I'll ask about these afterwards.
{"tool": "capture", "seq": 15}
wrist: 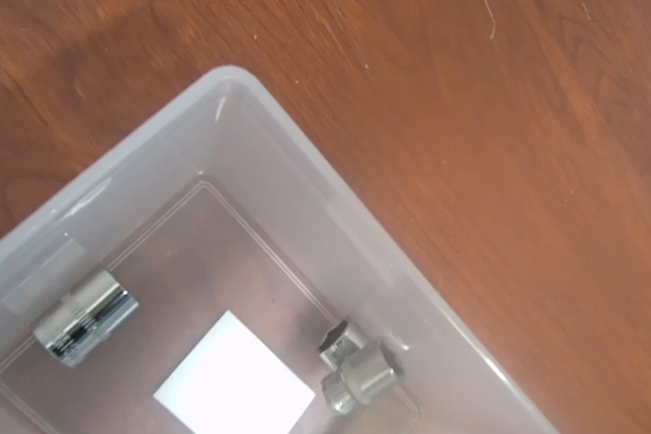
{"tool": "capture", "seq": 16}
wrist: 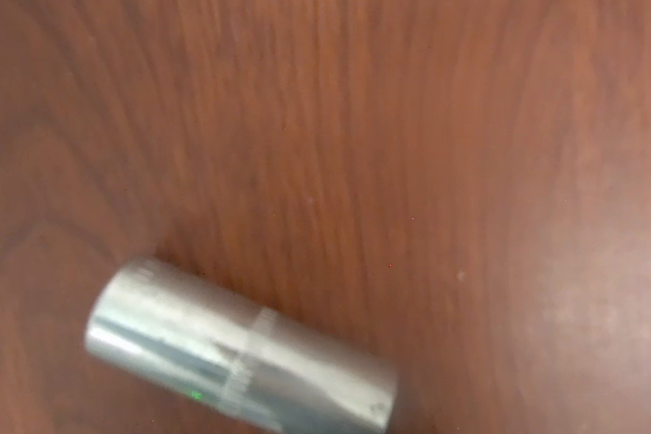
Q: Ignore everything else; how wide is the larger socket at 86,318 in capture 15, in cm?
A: 1.6 cm
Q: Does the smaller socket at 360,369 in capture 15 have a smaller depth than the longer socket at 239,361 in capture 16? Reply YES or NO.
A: NO
